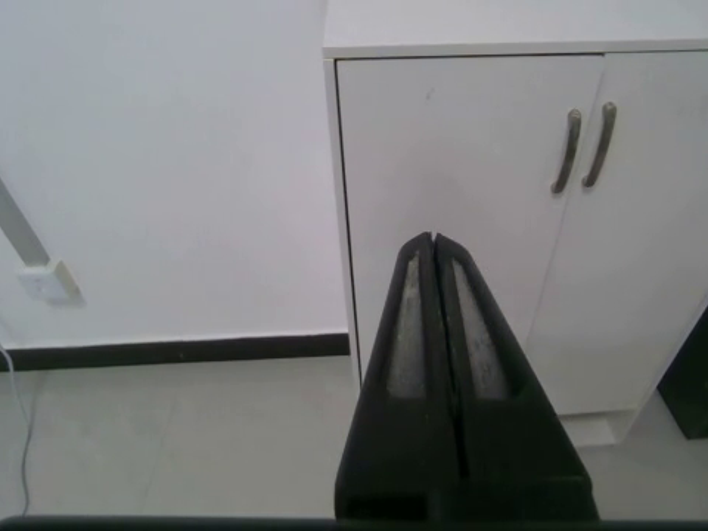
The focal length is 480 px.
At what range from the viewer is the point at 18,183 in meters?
0.728

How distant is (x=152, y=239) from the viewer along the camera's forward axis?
79.4 cm

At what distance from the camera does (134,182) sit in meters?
0.724

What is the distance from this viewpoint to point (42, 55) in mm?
612

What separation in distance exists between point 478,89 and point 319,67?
0.960 ft

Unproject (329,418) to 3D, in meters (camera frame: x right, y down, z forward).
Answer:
(-0.043, 0.276, 0.880)

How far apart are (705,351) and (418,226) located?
0.582 m

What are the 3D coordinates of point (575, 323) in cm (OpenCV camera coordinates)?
(27.3, 7.2, 57.5)

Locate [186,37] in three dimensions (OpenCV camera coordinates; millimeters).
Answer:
(-198, -271, 598)

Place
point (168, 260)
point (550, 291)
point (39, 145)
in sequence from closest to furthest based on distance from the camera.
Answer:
1. point (550, 291)
2. point (39, 145)
3. point (168, 260)

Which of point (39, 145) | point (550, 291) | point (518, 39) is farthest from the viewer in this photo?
point (39, 145)

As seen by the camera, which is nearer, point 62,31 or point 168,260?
point 62,31

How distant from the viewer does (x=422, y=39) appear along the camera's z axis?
0.360 m

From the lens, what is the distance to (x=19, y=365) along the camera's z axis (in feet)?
3.241

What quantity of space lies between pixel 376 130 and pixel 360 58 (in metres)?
0.058

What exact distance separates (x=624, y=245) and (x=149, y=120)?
0.604 meters

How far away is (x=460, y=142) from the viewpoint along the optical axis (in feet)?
1.336

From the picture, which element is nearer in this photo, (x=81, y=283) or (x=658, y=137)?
(x=658, y=137)

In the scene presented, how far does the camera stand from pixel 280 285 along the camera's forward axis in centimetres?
86.0

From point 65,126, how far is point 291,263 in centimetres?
36.3

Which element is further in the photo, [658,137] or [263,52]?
[263,52]

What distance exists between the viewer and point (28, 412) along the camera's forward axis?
0.937 metres

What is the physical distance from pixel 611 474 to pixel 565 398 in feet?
0.700
